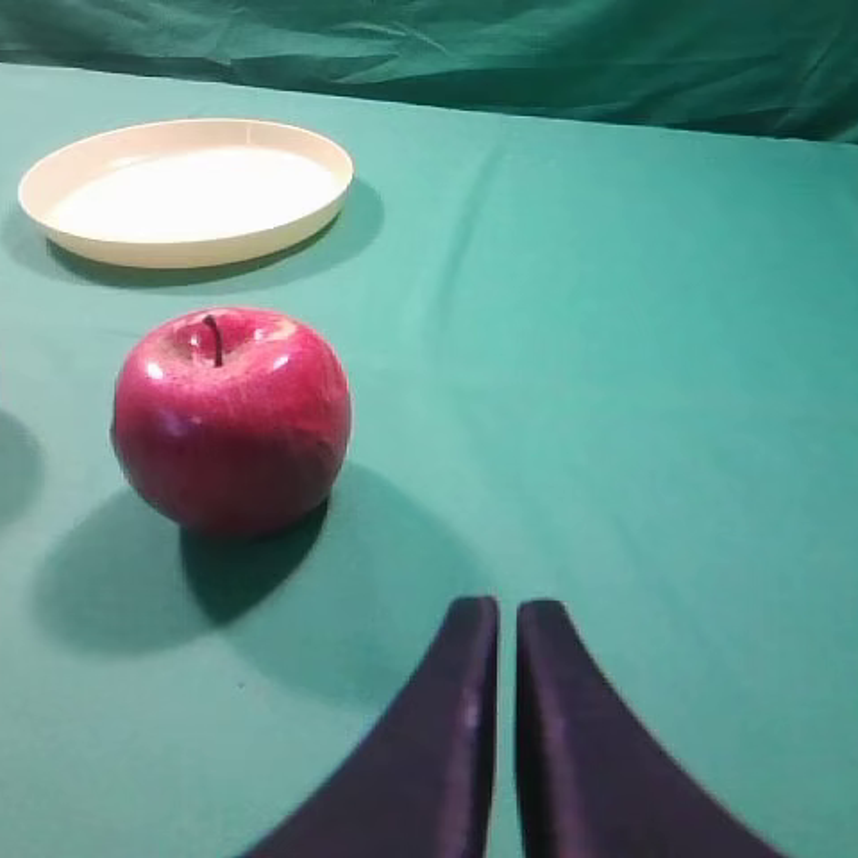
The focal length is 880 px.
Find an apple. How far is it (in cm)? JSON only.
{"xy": [229, 429], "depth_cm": 27.5}
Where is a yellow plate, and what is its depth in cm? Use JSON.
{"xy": [186, 192], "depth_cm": 55.1}
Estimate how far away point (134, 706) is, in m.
0.263
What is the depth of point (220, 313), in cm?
31.0
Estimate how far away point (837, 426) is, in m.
0.378
